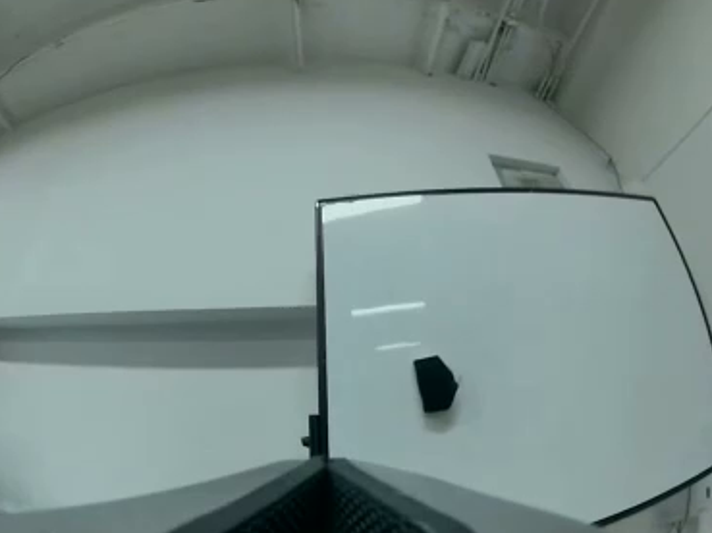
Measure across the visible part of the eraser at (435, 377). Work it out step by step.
Actual span ≈ 11.8 cm
Endpoints: (430, 356), (444, 412)
Span in pixels = √((444 − 430)² + (412 − 356)²) = 58 px
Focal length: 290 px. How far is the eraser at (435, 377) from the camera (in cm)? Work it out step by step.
Distance from the camera = focal length × actual span ÷ span in pixels = 290 × 11.8 ÷ 58 = 59.0 cm
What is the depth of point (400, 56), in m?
1.492
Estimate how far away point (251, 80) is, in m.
1.404
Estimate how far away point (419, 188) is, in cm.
109.3
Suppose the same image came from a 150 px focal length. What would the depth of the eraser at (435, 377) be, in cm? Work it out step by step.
Distance from the camera = focal length × actual span ÷ span in pixels = 150 × 11.8 ÷ 58 = 30.5 cm
